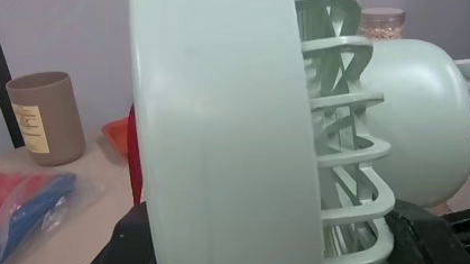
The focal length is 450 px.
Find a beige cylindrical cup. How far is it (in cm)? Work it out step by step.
Pixel: (46, 117)
Opposite edges: (19, 126), (77, 111)
Apparent size = sqrt((77 - 19)^2 + (126 - 111)^2) = 60 px
Physical size: about 6.7 cm
Depth = focal length * physical size / apparent size = 450 * 6.7 / 60 = 50.2 cm
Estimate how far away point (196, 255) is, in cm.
6.4
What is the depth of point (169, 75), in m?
0.063
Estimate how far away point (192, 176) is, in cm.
6.3
